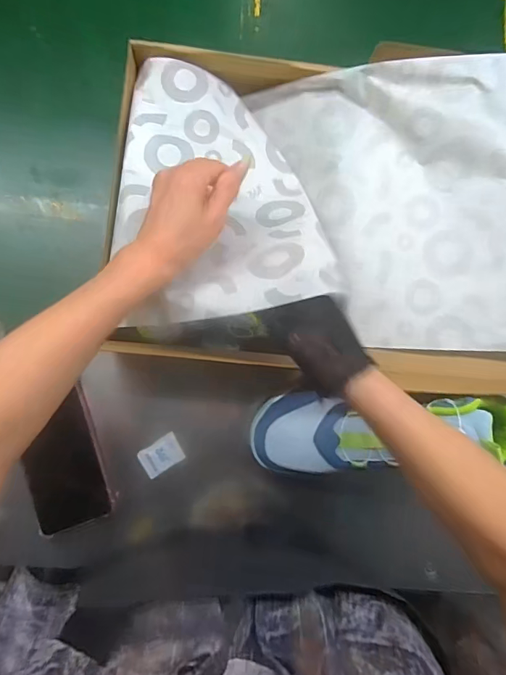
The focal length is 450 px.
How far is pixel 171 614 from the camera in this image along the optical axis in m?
0.243

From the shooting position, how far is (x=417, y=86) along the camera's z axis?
0.421 metres

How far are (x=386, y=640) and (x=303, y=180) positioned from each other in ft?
1.321

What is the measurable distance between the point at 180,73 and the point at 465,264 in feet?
1.150

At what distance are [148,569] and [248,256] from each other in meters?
0.344

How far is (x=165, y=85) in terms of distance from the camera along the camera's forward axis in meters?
0.439

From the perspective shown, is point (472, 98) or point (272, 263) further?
point (472, 98)

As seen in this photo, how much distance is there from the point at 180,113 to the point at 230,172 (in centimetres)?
13.4

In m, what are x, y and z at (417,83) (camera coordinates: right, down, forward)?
(0.162, -0.253, 0.420)

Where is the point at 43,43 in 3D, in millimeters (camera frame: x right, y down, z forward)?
(-264, -372, 530)

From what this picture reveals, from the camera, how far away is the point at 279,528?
21.35 inches

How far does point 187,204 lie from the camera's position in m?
0.341

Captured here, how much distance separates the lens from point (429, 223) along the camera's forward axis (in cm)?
45.3

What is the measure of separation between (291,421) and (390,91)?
34.8 cm

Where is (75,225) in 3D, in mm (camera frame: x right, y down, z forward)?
(-214, -138, 529)

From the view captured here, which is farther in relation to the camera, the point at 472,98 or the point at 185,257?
the point at 472,98

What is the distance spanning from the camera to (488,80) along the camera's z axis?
1.369ft

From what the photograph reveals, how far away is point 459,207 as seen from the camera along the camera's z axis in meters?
0.450

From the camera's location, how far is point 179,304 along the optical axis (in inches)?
14.73

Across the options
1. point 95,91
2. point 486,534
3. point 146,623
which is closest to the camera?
point 146,623

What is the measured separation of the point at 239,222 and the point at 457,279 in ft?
0.750

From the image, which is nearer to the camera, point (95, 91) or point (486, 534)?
point (486, 534)

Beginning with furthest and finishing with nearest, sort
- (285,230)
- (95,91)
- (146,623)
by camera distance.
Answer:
(95,91)
(285,230)
(146,623)
